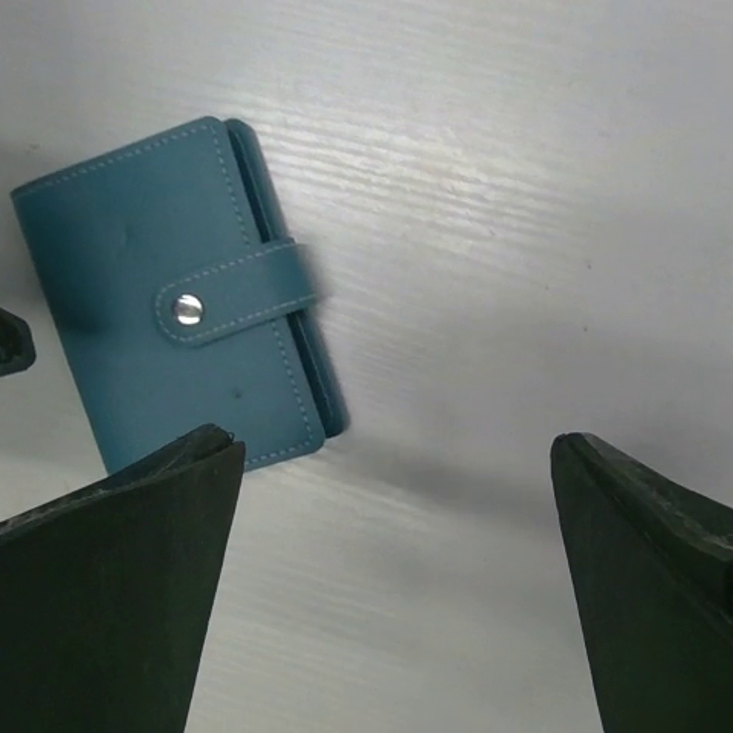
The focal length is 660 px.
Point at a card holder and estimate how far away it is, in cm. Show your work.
Location: (170, 263)
Endpoints: (66, 352), (305, 268)
Size in the image = sqrt((305 - 66)^2 + (352 - 268)^2) = 253 px
Real size ≈ 8.1 cm
Distance from the camera = focal length * real size / size in the image = 660 * 8.1 / 253 = 21.1 cm
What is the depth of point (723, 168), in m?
0.189
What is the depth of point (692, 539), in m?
0.084
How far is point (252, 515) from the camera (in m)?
0.221
